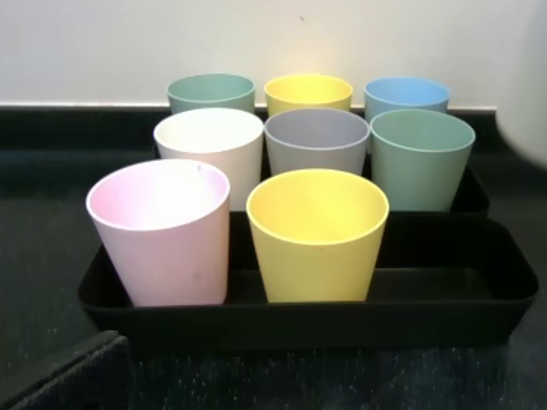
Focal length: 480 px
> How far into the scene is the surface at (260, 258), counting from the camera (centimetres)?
26.2 centimetres.
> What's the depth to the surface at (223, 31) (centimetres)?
Approximately 45.7 centimetres.
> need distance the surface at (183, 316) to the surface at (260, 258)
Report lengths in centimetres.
Somewhere around 5.2 centimetres.
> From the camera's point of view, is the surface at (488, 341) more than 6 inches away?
yes
